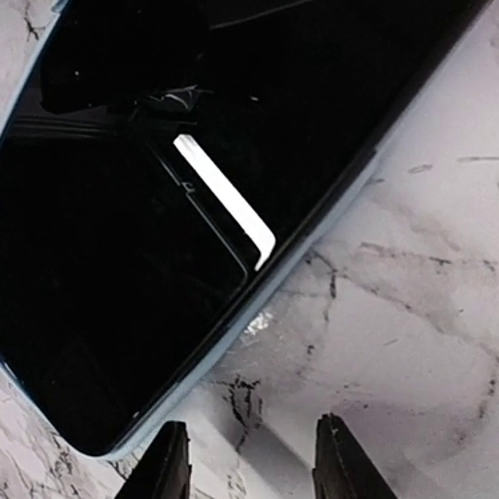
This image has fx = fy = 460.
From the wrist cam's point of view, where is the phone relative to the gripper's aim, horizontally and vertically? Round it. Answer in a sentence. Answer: Slide 0 cm left and 8 cm up.
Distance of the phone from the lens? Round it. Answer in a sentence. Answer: That's 7 cm.
